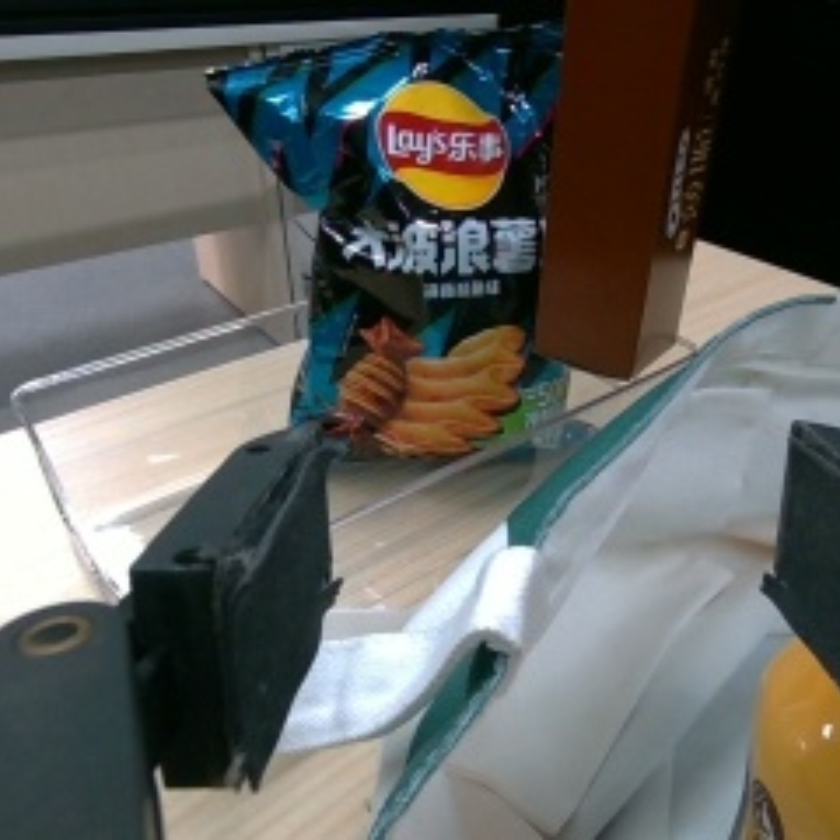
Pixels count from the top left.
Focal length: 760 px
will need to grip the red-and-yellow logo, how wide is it 6 centimeters.
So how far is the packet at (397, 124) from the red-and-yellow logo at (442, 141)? 2 centimeters.
